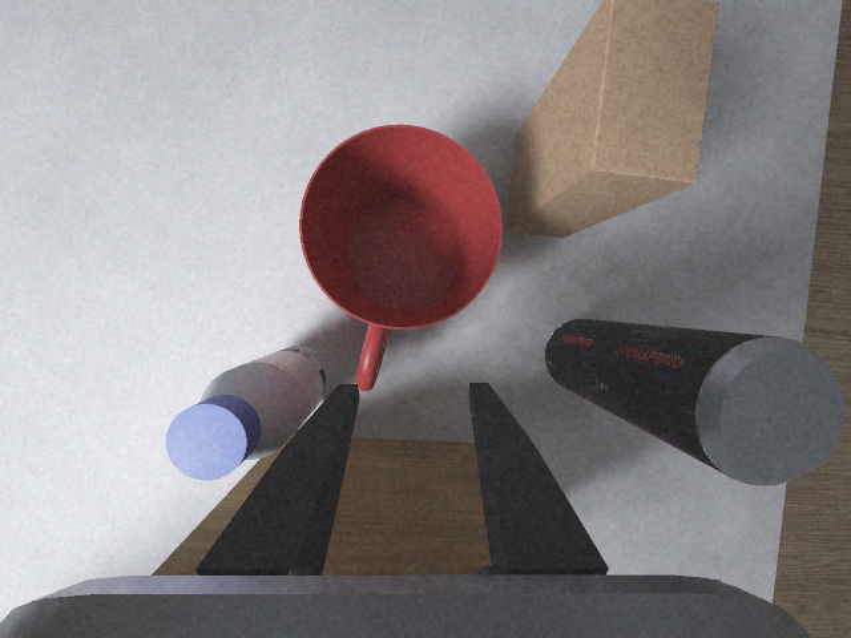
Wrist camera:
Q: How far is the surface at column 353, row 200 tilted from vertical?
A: 6 deg
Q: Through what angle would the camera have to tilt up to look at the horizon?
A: 86 deg
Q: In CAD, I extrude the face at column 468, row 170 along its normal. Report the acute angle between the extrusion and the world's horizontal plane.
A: 1 deg
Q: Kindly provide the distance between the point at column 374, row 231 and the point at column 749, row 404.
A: 20.7 centimetres
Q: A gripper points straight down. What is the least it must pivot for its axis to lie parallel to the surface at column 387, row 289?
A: 90 deg
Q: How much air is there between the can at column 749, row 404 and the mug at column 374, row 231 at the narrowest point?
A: 7.4 centimetres
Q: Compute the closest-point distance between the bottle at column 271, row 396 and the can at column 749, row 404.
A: 15.4 centimetres
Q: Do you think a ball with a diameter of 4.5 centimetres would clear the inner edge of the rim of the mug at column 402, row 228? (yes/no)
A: Yes
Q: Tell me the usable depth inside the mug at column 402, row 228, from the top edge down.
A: 8.3 centimetres
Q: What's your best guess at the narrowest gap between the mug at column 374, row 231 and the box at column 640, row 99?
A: 2.9 centimetres
